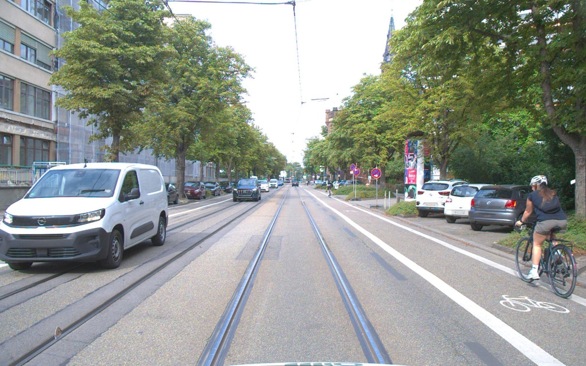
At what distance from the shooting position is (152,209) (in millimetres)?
10411

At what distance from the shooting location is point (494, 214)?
50.3 ft

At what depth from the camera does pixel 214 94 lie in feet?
113

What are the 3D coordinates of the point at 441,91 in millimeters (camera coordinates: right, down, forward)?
(7183, -4221, 24687)

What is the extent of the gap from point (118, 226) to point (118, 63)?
584 inches

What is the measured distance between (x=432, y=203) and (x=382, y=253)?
11437 mm

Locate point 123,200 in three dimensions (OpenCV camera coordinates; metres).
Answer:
(-3.19, 0.37, 9.02)

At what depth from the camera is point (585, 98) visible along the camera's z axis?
40.8 feet

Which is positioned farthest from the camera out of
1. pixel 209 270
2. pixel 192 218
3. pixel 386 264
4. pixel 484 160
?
pixel 484 160

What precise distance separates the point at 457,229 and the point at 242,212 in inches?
432

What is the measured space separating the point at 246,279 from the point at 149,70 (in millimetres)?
20043

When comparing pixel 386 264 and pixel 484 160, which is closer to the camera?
pixel 386 264

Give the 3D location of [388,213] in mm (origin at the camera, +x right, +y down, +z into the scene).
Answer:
(4475, 1552, 24286)

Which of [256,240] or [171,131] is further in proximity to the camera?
[171,131]

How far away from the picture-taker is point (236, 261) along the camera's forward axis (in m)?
9.19

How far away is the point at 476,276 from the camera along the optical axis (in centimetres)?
821

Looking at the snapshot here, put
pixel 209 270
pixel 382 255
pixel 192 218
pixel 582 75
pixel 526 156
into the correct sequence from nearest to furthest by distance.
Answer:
pixel 209 270
pixel 382 255
pixel 582 75
pixel 192 218
pixel 526 156

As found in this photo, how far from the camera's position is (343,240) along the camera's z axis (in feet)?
42.3

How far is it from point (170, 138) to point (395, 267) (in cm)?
3156

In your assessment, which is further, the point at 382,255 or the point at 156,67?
the point at 156,67

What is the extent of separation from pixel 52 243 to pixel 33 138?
37.9m

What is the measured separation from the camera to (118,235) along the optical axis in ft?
28.3

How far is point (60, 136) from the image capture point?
151ft
